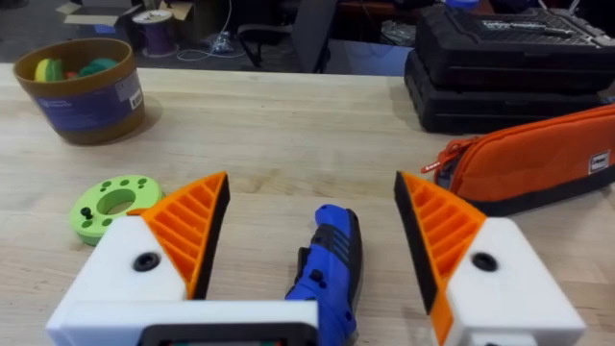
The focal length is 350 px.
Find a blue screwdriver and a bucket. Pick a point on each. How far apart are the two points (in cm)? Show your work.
Blue screwdriver: pixel (327, 254), depth ≈ 29.5 cm
Bucket: pixel (82, 87), depth ≈ 41.3 cm
Offset across the image ≈ 32.8 cm
Depth offset = 41.3 - 29.5 = 11.8 cm
Distance = √(offset across the image² + depth offset²) = √(32.8² + 11.8²) = 34.9 cm
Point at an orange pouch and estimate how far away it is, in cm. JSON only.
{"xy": [538, 155], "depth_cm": 34.3}
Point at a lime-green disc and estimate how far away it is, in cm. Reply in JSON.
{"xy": [113, 203], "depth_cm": 38.2}
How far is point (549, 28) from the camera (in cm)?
45.9
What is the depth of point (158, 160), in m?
0.447
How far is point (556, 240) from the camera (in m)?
0.352
